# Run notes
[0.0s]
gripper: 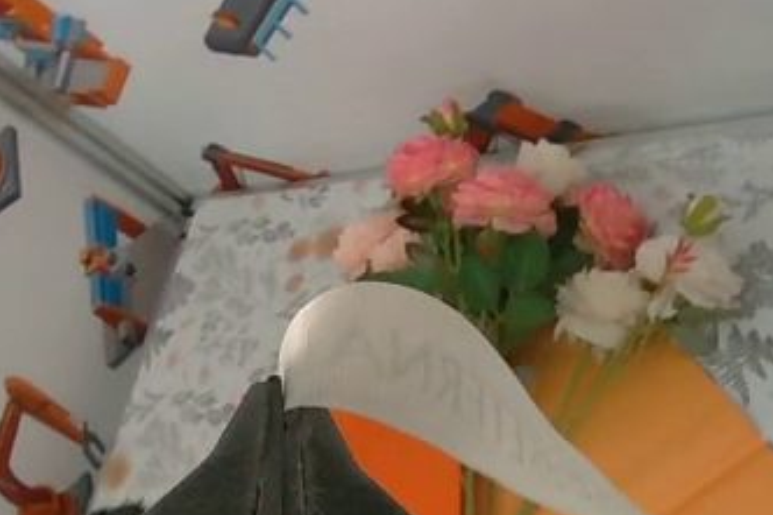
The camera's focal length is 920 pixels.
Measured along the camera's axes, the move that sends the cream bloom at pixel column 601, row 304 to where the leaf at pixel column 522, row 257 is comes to 5 centimeters to the left, 3 centimeters up and 1 centimeter forward.
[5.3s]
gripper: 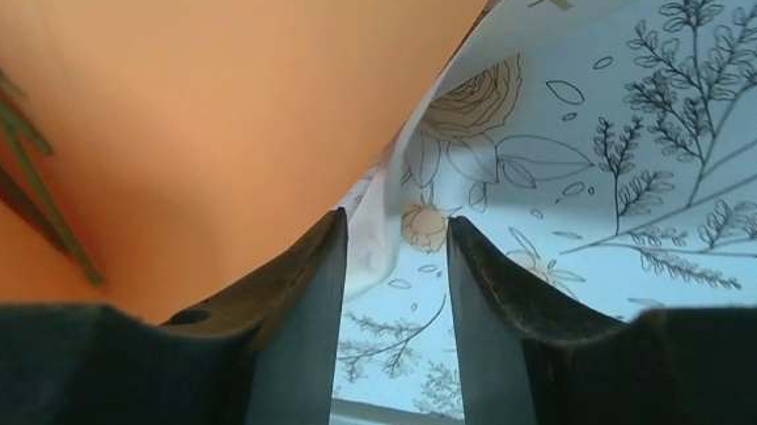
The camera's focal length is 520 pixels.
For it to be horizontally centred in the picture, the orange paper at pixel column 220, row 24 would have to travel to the right.
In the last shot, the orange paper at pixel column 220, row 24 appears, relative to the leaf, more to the left.
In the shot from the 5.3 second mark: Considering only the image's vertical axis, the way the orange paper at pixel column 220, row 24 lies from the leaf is up.
